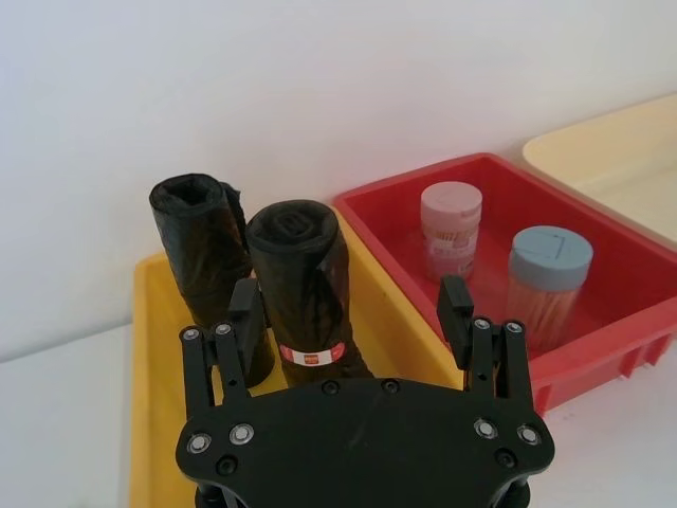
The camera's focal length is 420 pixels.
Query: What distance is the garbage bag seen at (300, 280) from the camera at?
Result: About 18.8 cm.
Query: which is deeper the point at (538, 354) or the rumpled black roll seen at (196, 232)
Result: The point at (538, 354).
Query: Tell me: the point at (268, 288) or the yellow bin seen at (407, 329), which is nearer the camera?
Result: The point at (268, 288).
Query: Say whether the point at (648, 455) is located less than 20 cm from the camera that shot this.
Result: No.
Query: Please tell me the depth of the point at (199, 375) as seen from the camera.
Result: About 13.7 cm.
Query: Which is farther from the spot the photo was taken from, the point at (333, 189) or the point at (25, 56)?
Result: The point at (333, 189).
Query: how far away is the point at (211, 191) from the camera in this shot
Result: About 24.0 cm.
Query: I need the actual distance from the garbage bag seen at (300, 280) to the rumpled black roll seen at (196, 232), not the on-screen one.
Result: About 8.2 cm.
